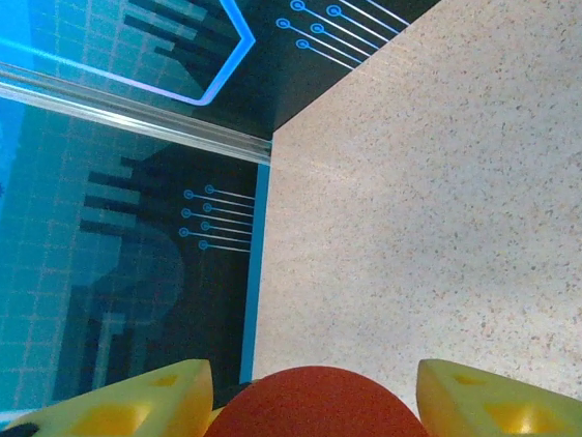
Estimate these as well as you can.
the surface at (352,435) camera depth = 7.5 centimetres.
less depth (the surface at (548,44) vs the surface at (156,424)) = The surface at (156,424).
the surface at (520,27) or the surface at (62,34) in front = The surface at (520,27).
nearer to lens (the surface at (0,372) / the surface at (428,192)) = The surface at (428,192).
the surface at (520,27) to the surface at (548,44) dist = 3.8 centimetres.
